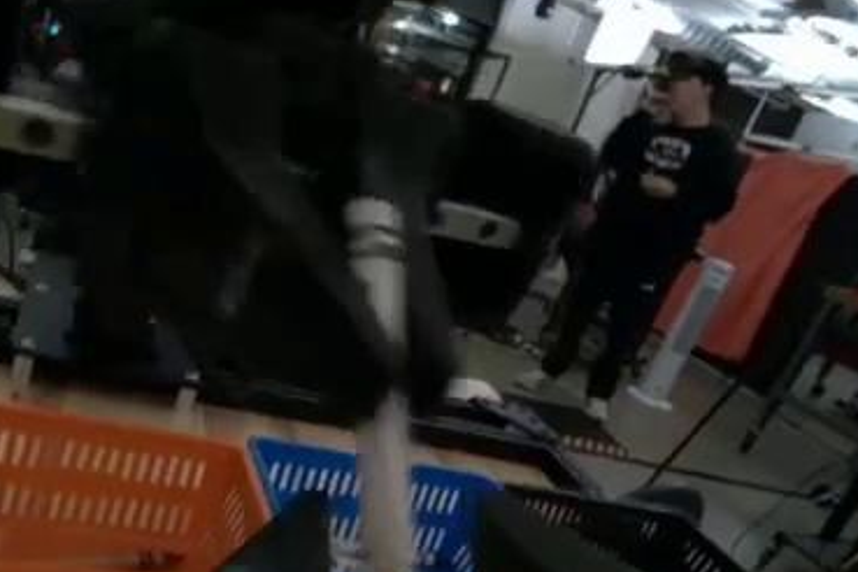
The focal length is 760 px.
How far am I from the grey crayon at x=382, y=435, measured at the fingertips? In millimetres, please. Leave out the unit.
21

